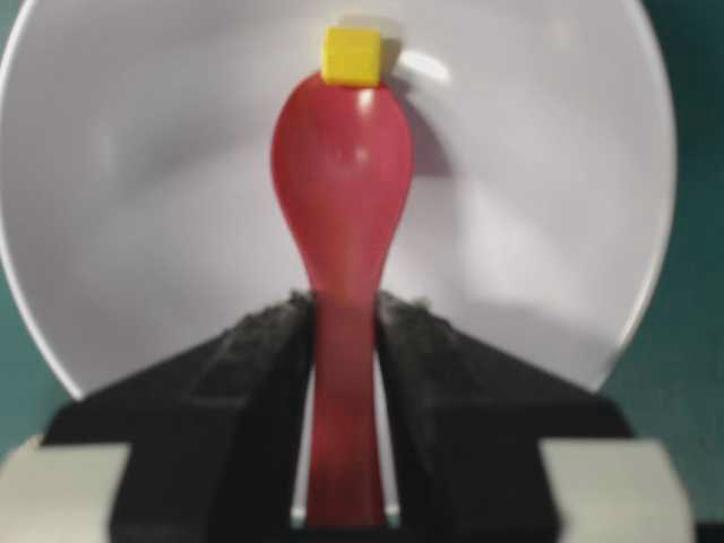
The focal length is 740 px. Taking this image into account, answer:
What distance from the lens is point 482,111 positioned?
20.1 centimetres

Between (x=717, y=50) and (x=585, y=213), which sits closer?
(x=585, y=213)

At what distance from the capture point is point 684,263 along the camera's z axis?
0.221 metres

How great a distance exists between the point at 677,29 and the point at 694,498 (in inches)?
5.63

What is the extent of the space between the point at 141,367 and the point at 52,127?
2.62 inches

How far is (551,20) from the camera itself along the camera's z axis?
6.69 inches

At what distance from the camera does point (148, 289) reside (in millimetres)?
208

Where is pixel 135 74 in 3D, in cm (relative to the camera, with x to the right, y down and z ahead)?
(-5.8, -5.5, 19.3)

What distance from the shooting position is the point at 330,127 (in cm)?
19.3

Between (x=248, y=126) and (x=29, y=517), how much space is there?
15.8 centimetres

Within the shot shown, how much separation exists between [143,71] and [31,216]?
4.8 centimetres

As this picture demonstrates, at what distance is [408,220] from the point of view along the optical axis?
21.8 cm

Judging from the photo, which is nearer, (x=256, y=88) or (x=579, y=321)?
(x=579, y=321)

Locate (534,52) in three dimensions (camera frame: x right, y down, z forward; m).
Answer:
(0.043, -0.056, 0.180)

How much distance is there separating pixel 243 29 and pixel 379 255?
7.4 cm

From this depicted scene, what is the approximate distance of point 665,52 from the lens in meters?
0.212

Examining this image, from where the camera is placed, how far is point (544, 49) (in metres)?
0.177

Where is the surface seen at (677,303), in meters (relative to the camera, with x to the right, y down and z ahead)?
(0.097, 0.007, 0.223)

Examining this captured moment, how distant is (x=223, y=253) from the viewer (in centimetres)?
22.2

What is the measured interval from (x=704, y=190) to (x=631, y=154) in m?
0.070
